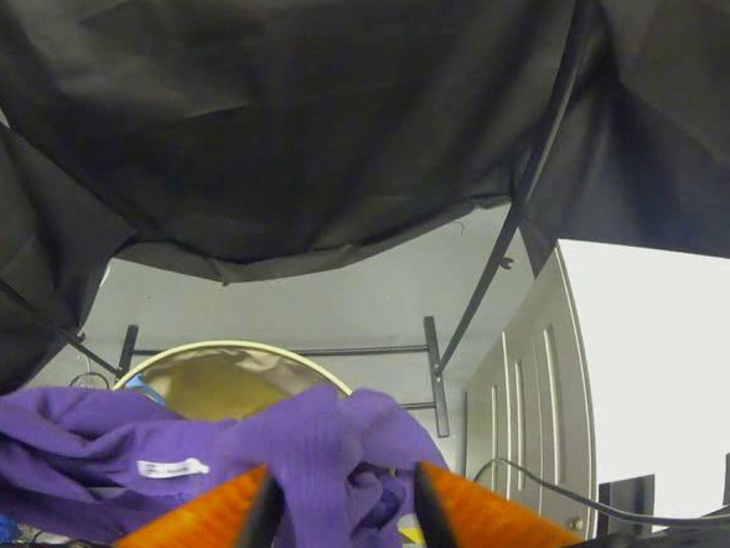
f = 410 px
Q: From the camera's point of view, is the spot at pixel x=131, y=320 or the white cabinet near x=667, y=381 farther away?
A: The spot at pixel x=131, y=320 is the farther one.
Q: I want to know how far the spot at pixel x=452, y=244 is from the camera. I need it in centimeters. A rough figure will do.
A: It's 118 centimeters away.
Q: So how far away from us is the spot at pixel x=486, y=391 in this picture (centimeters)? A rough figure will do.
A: Depth: 72 centimeters.
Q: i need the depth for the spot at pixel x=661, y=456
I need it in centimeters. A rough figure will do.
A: It's about 28 centimeters away.
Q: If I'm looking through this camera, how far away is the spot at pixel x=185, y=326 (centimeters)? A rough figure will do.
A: Somewhere near 99 centimeters.
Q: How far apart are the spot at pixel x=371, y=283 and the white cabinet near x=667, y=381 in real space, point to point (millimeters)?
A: 829 millimeters or so.
